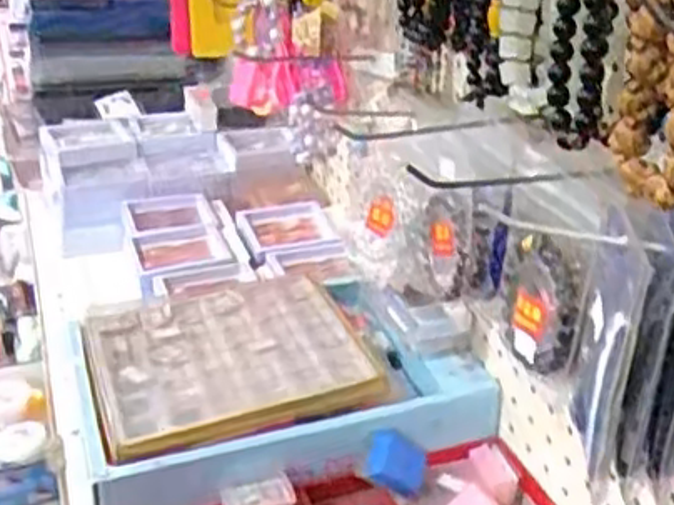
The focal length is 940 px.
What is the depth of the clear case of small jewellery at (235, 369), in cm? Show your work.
Opposite edges: (92, 396), (364, 336)
True span ≈ 21.1 cm
Span in the image = √((364 − 92)² + (396 − 336)²) = 279 px
Distance = focal length × true span / span in the image = 940 × 21.1 / 279 = 71.1 cm
